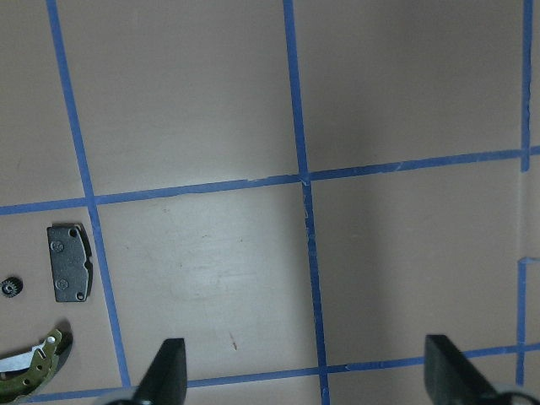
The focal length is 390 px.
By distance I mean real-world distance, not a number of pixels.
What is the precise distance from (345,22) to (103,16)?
0.248m

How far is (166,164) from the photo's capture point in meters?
0.427

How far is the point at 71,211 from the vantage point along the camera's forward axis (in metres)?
0.436

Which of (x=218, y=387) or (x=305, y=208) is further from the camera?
(x=218, y=387)

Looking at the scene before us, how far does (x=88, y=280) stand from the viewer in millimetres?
443

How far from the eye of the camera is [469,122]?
42.1cm

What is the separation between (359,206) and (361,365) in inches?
7.84

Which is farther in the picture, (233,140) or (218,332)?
(218,332)

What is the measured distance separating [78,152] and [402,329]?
0.422 metres

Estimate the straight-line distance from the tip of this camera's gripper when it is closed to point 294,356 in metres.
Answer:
0.338

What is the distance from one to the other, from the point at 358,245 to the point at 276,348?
0.160 metres

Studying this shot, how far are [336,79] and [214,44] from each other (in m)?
0.132

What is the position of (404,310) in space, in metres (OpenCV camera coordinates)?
(0.155, 0.129, 0.462)

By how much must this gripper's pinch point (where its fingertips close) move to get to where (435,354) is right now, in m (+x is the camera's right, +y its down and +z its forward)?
(0.044, -0.006, -0.026)

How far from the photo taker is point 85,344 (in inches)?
18.40

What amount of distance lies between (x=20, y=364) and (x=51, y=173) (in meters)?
0.233

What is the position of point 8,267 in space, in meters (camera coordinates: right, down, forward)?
(-0.305, 0.075, 0.448)

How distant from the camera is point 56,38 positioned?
401 millimetres

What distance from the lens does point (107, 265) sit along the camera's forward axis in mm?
448

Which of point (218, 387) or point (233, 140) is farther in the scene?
point (218, 387)

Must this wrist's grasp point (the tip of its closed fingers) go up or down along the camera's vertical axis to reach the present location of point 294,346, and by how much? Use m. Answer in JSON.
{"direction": "down", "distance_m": 0.116}

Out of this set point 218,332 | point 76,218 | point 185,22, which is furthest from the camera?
point 218,332

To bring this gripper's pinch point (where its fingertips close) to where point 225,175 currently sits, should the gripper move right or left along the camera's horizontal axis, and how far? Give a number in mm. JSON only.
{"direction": "left", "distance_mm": 65}

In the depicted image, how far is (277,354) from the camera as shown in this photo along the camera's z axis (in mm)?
472

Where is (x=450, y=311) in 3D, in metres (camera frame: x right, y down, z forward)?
(0.209, 0.131, 0.463)

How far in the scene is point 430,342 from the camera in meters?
0.139

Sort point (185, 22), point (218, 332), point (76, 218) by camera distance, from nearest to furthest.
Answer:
point (185, 22), point (76, 218), point (218, 332)
